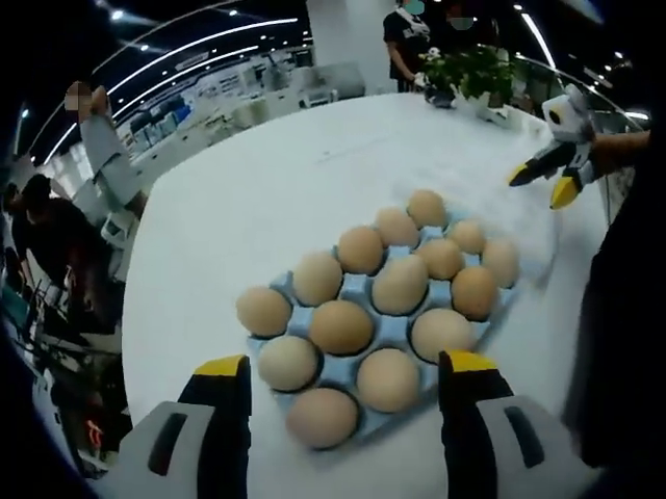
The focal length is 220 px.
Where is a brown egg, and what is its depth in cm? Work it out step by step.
Position in the image: (340, 326)
Opposite edges: (341, 299), (341, 356)
Apparent size = 356 - 299 = 57 px
Physical size ≈ 3.9 cm
Depth = focal length * physical size / apparent size = 220 * 3.9 / 57 = 15.1 cm
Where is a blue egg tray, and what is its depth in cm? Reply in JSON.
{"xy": [390, 333], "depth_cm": 14.2}
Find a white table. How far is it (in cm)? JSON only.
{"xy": [239, 207], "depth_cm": 34.8}
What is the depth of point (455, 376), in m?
0.078
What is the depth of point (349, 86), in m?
2.109
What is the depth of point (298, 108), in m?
2.259
